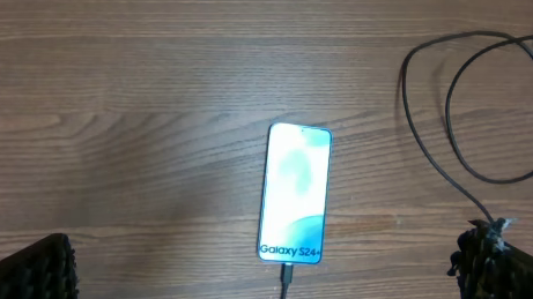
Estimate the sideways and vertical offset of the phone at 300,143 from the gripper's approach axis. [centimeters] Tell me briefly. You'd move 5.1 cm to the right and 14.7 cm down.
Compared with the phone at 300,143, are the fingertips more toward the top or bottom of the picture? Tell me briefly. The fingertips are closer to the bottom edge than the phone at 300,143.
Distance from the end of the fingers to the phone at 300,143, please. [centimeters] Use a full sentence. The separation between the fingertips and the phone at 300,143 measures 35.5 cm.
